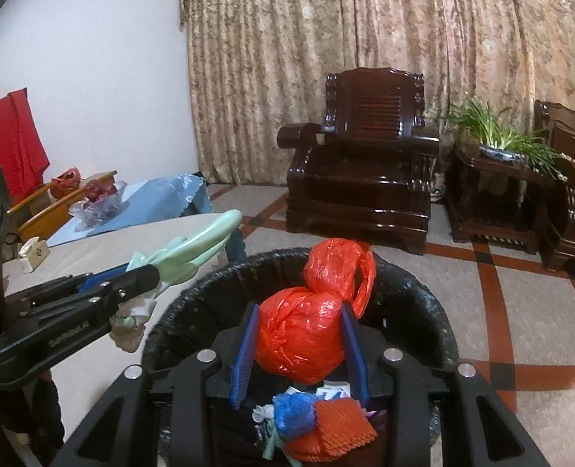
Point to a knotted red plastic bag, then give the depth in meters. Don't guess: give "NOT_FOUND" if it isn't shown.
Answer: (299, 333), 0.11 metres
Depth check: which is nearer the camera, the blue wad or pixel (437, 307)? Don't guess: give "NOT_FOUND" if it isn't shown.
Answer: Comparing the blue wad with pixel (437, 307), the nearer to the camera is pixel (437, 307).
